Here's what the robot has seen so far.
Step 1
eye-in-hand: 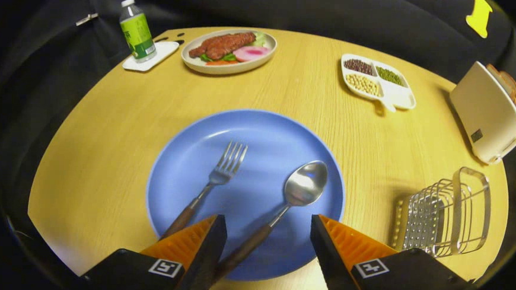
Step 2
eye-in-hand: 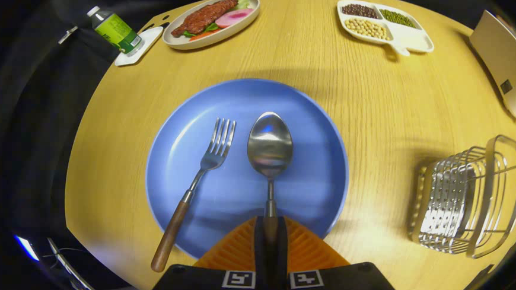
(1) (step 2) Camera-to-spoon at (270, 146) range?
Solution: I'd say 173 millimetres.
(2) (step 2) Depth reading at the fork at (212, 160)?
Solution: Depth: 198 millimetres.
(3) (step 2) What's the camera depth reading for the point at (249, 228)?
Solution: Estimated at 120 millimetres.
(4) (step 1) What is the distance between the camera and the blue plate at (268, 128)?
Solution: Depth: 239 millimetres.
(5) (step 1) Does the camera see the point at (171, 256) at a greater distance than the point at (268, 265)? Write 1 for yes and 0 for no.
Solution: 0
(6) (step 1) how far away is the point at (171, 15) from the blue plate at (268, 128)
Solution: Around 658 millimetres, point to point.
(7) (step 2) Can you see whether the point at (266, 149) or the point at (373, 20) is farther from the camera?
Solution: The point at (373, 20) is deeper.
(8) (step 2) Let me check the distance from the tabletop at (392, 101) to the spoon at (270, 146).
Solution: Roughly 151 millimetres in a straight line.
